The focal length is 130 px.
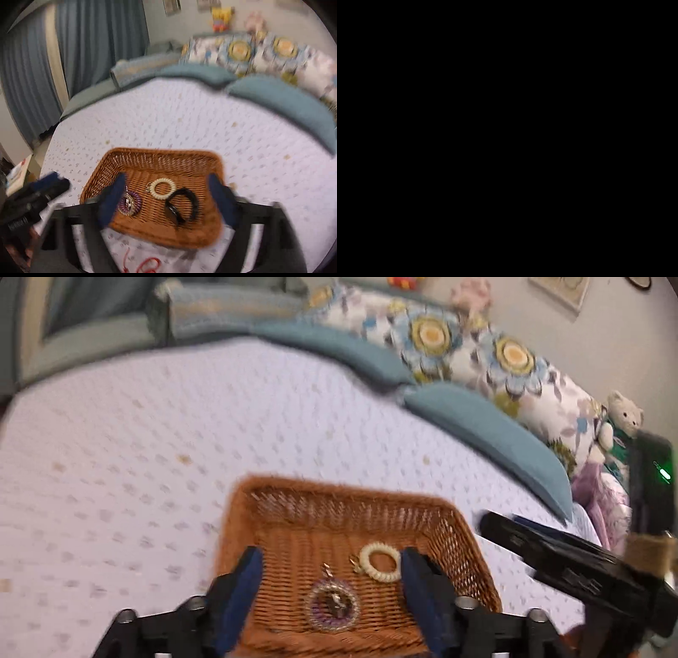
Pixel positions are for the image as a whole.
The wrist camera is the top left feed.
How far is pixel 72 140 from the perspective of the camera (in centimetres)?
50.1

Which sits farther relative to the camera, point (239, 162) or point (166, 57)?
point (166, 57)

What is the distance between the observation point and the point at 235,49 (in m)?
0.603

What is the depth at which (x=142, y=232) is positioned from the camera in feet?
0.527

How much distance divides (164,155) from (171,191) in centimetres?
8.4

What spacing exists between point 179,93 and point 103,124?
1.420 feet

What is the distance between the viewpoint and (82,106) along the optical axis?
1009 mm

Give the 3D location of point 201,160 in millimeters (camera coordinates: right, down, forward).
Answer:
(71, 43, 269)

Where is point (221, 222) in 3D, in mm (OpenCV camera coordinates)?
(79, 123, 151)

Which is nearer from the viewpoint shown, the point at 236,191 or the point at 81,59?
the point at 236,191

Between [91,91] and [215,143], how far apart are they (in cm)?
158.4

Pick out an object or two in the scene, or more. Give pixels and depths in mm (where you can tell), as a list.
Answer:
- purple coil [130, 204]: 230 mm
- cream coil bracelet [163, 188]
- black hair clip [182, 204]: 232 mm
- red string [147, 263]
- brown wicker basket [196, 161]: 275 mm

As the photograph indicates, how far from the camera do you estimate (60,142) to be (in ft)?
1.667

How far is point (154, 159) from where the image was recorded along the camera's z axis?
0.301 m

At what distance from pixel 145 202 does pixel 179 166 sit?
0.109m

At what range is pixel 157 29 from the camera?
1.479 m

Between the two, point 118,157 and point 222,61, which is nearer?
point 118,157

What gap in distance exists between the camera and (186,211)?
0.220m
